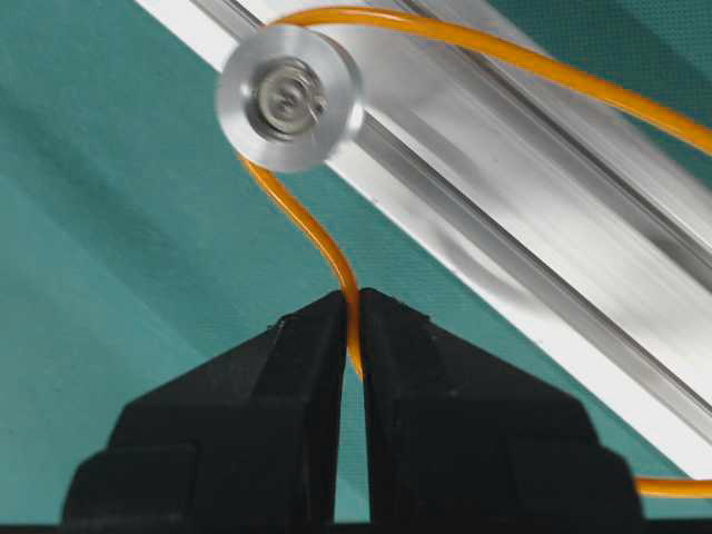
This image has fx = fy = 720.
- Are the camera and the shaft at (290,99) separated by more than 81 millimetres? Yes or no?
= Yes
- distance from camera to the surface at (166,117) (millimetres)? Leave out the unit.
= 242
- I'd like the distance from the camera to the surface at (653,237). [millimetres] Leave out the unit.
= 194
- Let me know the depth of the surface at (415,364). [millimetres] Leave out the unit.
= 97
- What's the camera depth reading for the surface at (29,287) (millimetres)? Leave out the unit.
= 272
